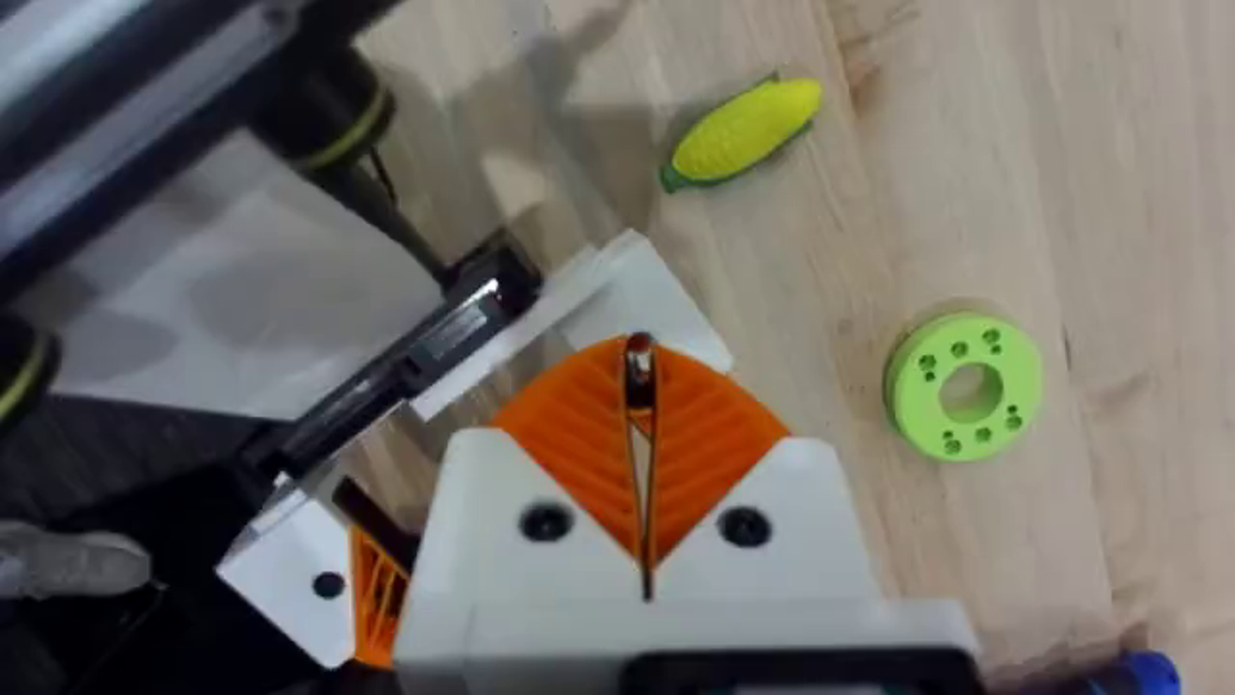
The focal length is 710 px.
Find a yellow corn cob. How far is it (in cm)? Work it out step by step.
Location: (743, 132)
Opposite edges: (662, 184), (819, 79)
Size in pixels = sqrt((819 - 662)^2 + (184 - 79)^2) = 189 px
Actual size: about 9.5 cm
Depth = focal length * actual size / size in pixels = 710 * 9.5 / 189 = 35.7 cm
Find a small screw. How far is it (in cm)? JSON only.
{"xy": [637, 358], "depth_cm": 18.7}
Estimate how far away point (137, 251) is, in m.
0.119
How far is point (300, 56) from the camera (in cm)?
9.0
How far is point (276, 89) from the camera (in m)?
0.092
